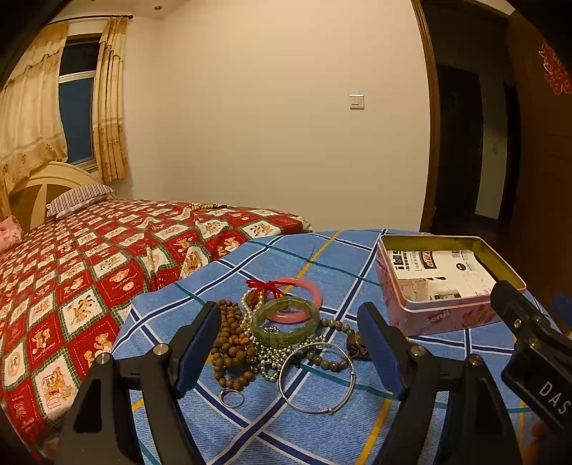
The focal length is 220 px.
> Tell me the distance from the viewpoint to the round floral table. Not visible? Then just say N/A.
N/A
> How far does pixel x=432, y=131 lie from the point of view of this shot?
92.0 cm.
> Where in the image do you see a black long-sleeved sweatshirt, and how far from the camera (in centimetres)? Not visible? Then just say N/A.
N/A
